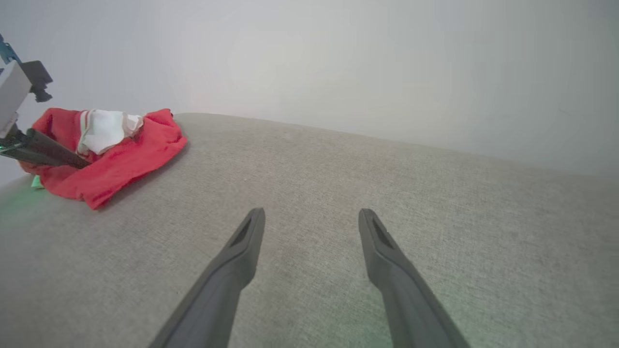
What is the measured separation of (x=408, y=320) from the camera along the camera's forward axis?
6.3cm

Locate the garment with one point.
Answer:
[121,159]

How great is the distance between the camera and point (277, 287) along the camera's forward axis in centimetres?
13.9

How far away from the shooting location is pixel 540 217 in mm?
156

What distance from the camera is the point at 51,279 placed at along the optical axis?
0.178m

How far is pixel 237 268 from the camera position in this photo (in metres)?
0.082

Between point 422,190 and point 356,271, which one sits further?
point 422,190

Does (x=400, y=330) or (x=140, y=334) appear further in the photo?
(x=140, y=334)

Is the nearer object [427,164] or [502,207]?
[502,207]

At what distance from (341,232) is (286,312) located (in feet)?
0.214

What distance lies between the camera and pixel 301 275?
14.3 cm

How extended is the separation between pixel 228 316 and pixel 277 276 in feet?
0.244

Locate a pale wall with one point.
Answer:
(338, 58)

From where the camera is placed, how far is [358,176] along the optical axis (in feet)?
0.753

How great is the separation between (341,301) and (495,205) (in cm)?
13.6

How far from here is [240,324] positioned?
125 millimetres

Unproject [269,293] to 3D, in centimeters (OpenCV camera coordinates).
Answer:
(-2.3, 5.8, 13.7)

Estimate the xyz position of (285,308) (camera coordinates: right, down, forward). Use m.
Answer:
(-0.013, 0.062, 0.128)

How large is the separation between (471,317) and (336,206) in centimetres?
11.1
